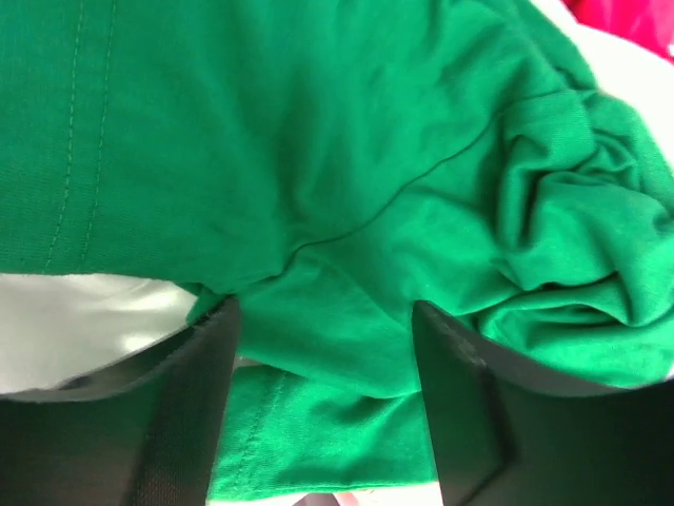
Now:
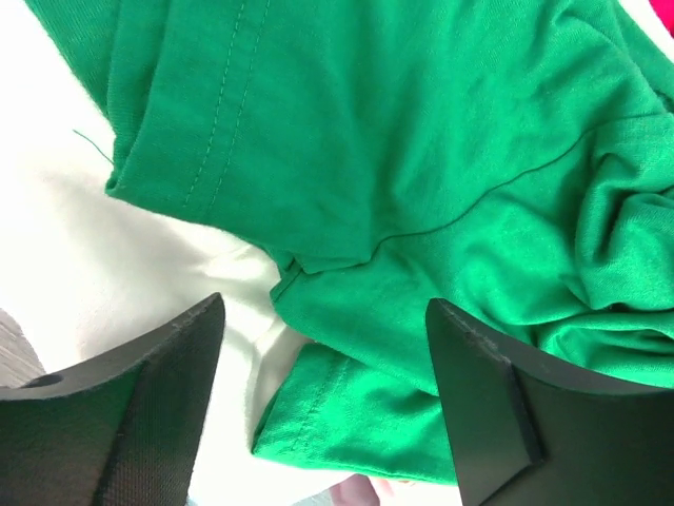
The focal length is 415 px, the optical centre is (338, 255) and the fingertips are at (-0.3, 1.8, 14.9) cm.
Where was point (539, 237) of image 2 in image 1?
[463, 226]
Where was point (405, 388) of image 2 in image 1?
[351, 395]
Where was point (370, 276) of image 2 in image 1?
[287, 288]
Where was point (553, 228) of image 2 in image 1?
[475, 215]
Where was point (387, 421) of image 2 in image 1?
[335, 433]
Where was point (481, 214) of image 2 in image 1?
[399, 210]
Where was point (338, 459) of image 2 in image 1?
[289, 482]
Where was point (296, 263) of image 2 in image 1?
[204, 286]
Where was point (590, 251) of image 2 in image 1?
[513, 236]
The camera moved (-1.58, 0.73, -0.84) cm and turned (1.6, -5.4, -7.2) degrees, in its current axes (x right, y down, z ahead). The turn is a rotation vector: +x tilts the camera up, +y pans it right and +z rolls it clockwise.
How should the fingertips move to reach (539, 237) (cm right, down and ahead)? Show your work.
Match in image 1: (463, 226)
Lens distortion: small, but the point shifts too little to triangulate reliably
Depth by eye ~ 16.4 cm
Right of the camera = (x - centre x) * depth / focal length = (539 - 338) * 16.4 / 415 = 7.9 cm
Down from the camera = (y - centre y) * depth / focal length = (237 - 255) * 16.4 / 415 = -0.7 cm
From the fingertips = (right, down, depth) - fingertips = (7.9, -0.7, 16.4) - (-0.3, 1.8, 14.9) = (8.2, -2.5, 1.5) cm
Is that point where the fingertips would close? no
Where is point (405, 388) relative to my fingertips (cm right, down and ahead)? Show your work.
Match in image 1: (351, 395)
Lens distortion: small
Without the rotation = (351, 395) rotated by (-1.6, 5.4, 7.2) degrees = (372, 412)
Parallax in x = 372 - 405 = -33 px
Pixels from centre = 372 - 338 = 34 px
Depth = (focal length * move right - pixels from centre * move ahead) / parallax = (415 * (-1.58) - 34 * (-0.84)) / (-33) = (-655.7 - (-28.56)) / (-33) = -627.14 / (-33) = 19.0 cm
Right of the camera = (x - centre x) * depth / focal length = (405 - 338) * 19.0 / 415 = 3.1 cm
Down from the camera = (y - centre y) * depth / focal length = (388 - 255) * 19.0 / 415 = 6.1 cm
From the fingertips = (right, down, depth) - fingertips = (3.1, 6.1, 19.0) - (-0.3, 1.8, 14.9) = (3.4, 4.3, 4.1) cm
Is that point where the fingertips would close? no
